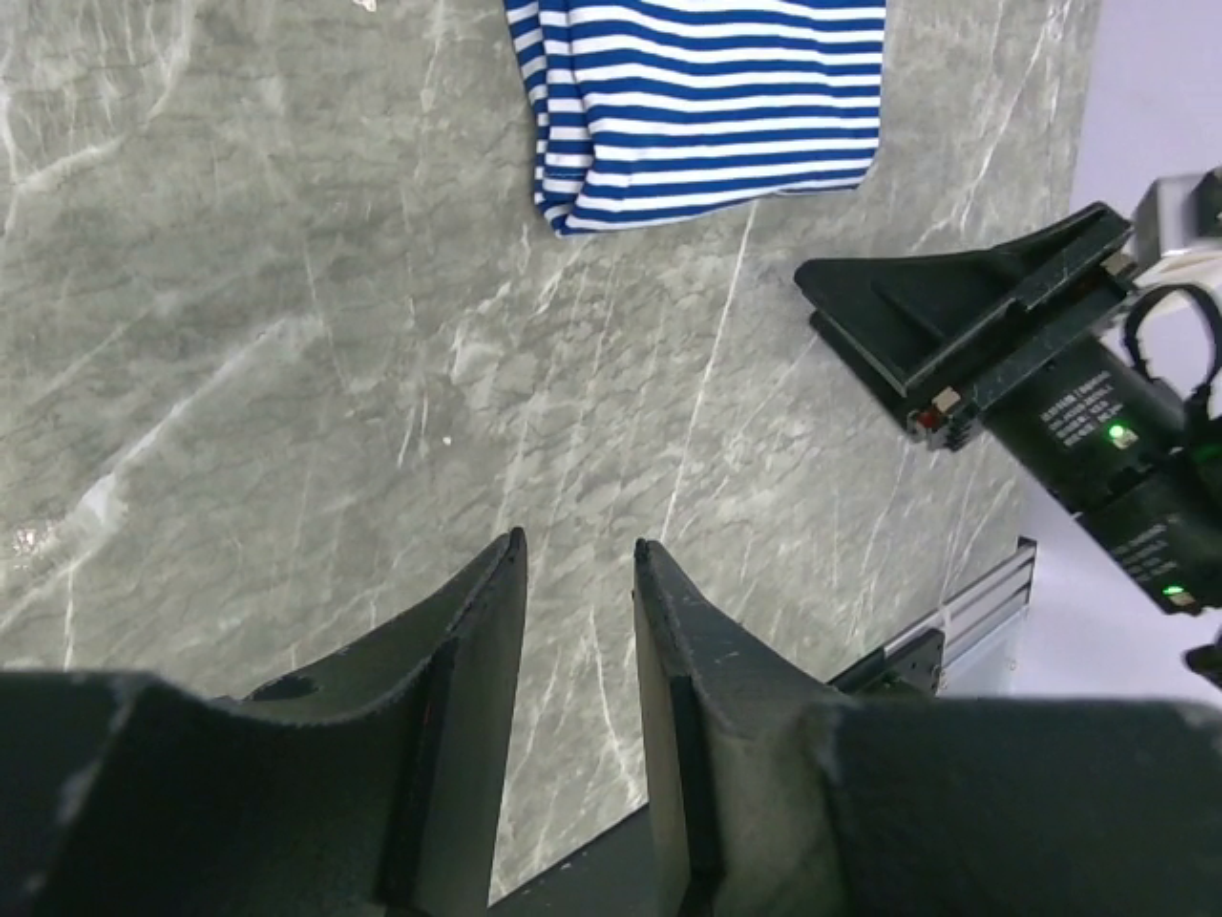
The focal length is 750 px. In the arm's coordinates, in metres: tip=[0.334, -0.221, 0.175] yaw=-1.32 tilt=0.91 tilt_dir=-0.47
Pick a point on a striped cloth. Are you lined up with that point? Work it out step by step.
Striped cloth: pixel (680, 109)
Spot straight below the gripper: (305, 426)
Offset right in the picture ≈ 0.147 m
Offset up in the picture ≈ 0.120 m
Picture right, in the arm's axes = (cos(yaw), sin(yaw)) = (cos(-1.32), sin(-1.32)) = (0.248, -0.969)
Picture up, in the arm's axes = (-sin(yaw), cos(yaw)) = (0.969, 0.248)
Move = offset right · picture right + offset up · picture up = 0.147 · (0.248, -0.969) + 0.120 · (0.969, 0.248) = (0.153, -0.113) m
New position = tip + move = (0.334, -0.221) + (0.153, -0.113) = (0.487, -0.334) m
Distance to move = √(0.153² + (-0.113)²) = 0.190 m
Lined up (within 0.02 m)? 0.190 ≥ 0.02, so no
